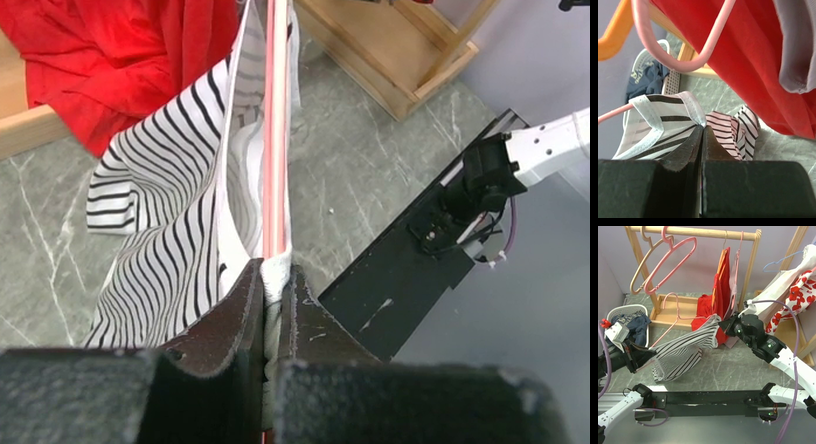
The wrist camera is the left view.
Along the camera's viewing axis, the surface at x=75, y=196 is fifty-six centimetres out.
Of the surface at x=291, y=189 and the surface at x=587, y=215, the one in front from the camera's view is the surface at x=291, y=189.
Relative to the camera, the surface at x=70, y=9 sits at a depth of sixty-two centimetres.
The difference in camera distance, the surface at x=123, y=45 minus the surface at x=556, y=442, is fifty-eight centimetres.
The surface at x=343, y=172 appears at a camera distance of seventy centimetres.
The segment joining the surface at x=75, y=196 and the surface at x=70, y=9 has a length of twenty-seven centimetres.
